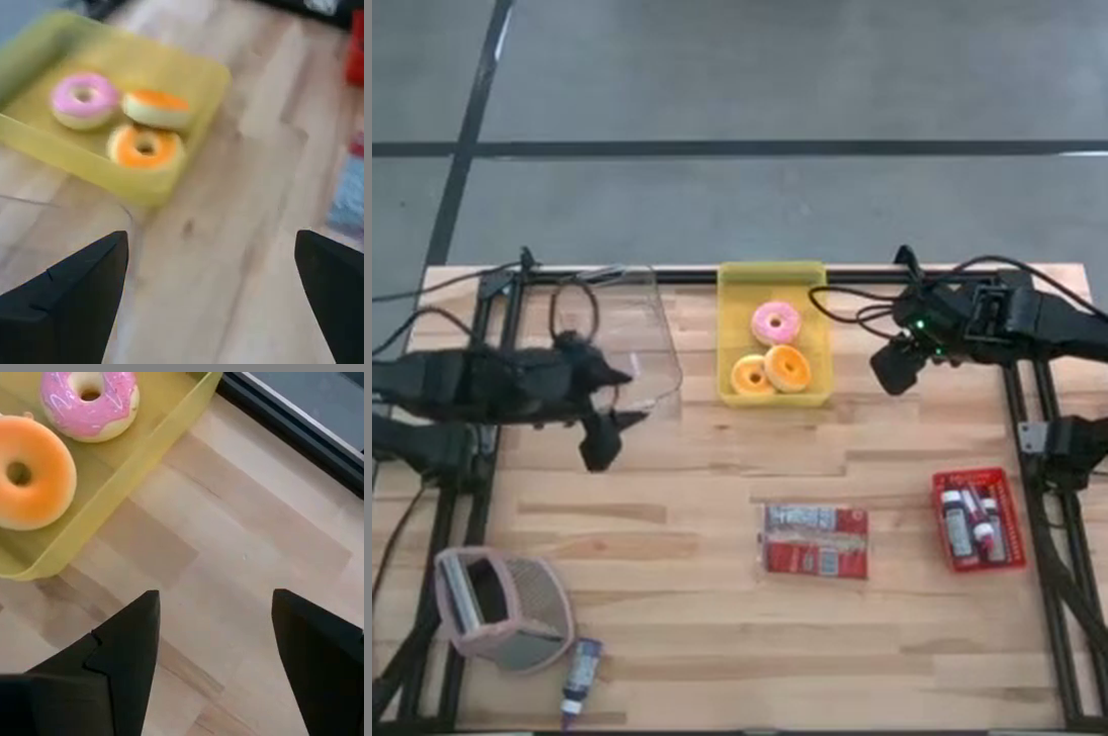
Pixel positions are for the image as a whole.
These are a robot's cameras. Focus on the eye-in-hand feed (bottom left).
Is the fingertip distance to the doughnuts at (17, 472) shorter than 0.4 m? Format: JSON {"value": true}
